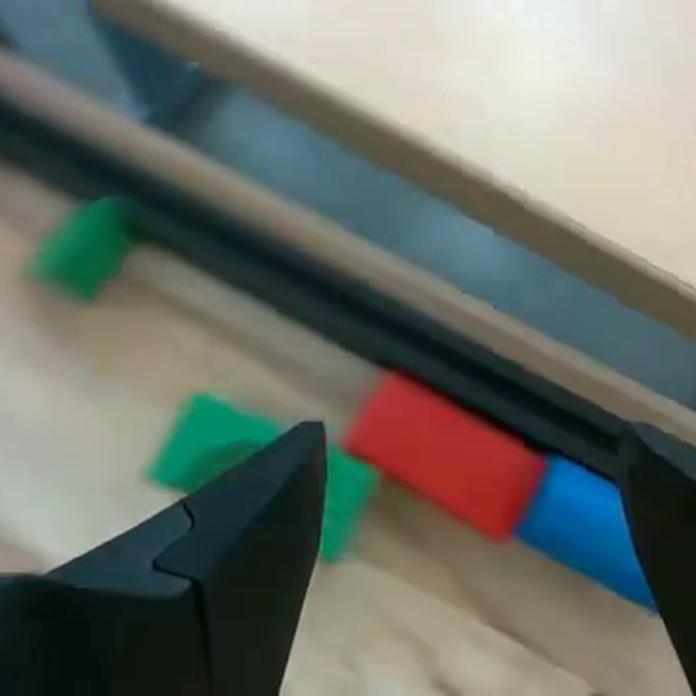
Along the tool's pointing axis, how far past the tip is the small red brick seen at (447,459)? -> 8.5cm
Calculate the tool-frame translation, excluding approach, that aligns the gripper with the small red brick seen at (447,459). -> Left by 0.5cm, then down by 5.1cm
